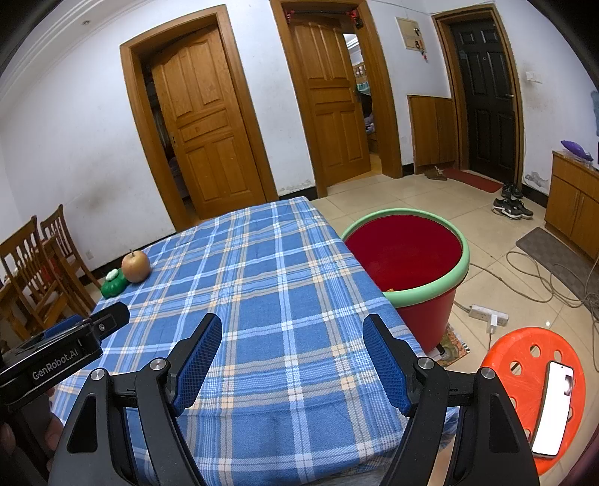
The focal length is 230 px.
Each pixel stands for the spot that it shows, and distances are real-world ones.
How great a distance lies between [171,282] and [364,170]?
2560 mm

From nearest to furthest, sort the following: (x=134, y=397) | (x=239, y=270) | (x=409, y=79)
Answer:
(x=134, y=397) → (x=239, y=270) → (x=409, y=79)

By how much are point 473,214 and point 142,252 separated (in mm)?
1885

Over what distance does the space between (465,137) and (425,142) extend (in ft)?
2.13

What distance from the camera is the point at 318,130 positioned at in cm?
200.1

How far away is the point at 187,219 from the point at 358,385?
86.24 inches

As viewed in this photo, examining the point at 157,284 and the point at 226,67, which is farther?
the point at 226,67

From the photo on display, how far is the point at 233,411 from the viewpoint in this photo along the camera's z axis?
17.3 cm

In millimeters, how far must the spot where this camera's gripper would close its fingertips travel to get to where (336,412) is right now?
104

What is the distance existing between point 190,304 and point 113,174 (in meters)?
1.98

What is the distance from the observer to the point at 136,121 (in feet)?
4.33

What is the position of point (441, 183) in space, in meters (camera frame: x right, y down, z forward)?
(1.462, -0.718, 1.873)

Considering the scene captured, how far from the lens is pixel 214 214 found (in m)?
2.30

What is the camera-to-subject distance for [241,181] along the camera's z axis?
2084 mm

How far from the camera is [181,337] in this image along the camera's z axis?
0.879ft

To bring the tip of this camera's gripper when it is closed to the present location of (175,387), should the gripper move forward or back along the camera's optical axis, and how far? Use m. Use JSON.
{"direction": "back", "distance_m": 0.067}

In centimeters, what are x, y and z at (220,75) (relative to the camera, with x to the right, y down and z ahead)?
(-64.9, -159.6, 150.5)

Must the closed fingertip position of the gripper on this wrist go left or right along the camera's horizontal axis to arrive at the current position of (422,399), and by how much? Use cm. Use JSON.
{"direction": "right", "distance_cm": 3.9}

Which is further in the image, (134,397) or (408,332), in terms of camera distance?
(408,332)

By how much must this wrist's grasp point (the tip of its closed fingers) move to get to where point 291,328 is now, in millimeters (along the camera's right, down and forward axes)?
(-5, 44, 121)

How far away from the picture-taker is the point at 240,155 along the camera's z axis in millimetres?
1947

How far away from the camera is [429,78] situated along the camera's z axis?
160.7cm

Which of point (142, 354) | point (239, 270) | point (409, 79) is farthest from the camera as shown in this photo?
point (409, 79)

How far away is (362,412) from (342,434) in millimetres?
24

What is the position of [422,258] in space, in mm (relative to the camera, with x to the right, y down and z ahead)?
(278, 7, 450)

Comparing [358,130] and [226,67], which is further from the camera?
[358,130]

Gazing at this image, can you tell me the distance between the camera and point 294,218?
0.48 metres
